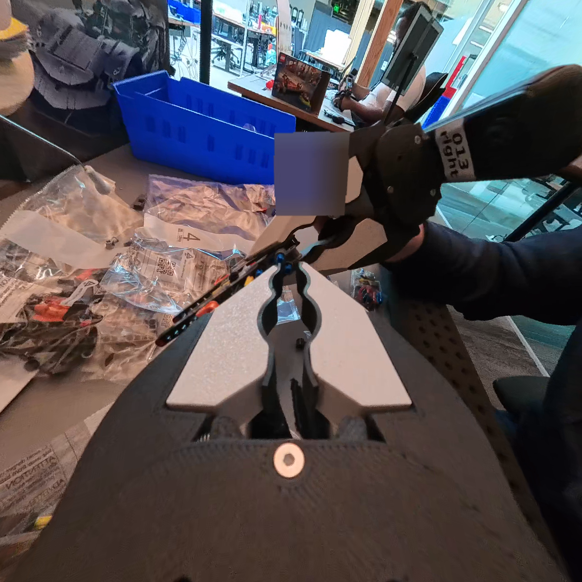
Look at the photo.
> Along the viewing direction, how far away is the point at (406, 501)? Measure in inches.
Roughly 1.7 inches.
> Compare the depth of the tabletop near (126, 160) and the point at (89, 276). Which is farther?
the tabletop near (126, 160)
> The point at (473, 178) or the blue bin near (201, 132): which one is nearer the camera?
It looks like the point at (473, 178) is nearer.
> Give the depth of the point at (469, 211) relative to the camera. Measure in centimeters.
About 323.8 centimeters.
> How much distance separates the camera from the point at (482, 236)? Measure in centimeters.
Maybe 276.5 centimeters.
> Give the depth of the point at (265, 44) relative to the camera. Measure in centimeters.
About 437.2 centimeters from the camera.
